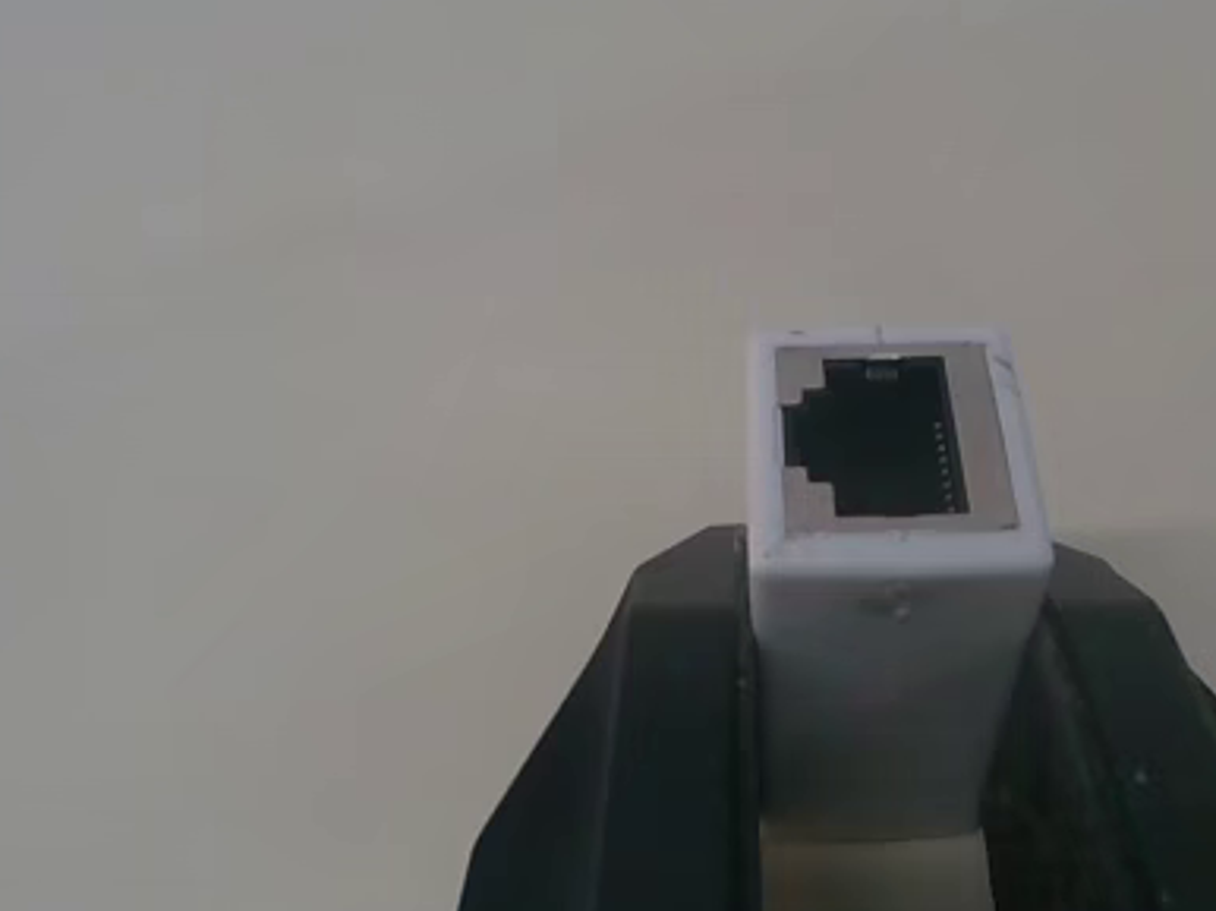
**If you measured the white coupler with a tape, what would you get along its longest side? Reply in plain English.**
I'd say 36 millimetres.

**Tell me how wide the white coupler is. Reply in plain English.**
Just about 17 millimetres.

